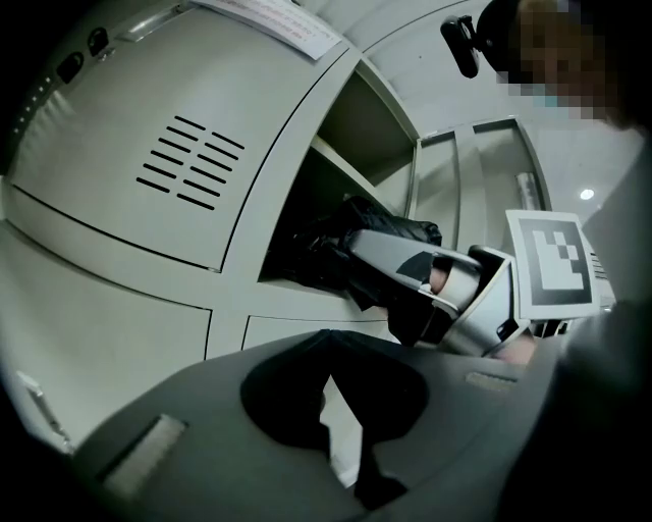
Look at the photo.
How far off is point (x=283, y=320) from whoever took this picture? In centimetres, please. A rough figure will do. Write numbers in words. fourteen centimetres
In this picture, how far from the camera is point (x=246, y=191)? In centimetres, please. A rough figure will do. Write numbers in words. eleven centimetres
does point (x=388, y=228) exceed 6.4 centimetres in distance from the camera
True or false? true
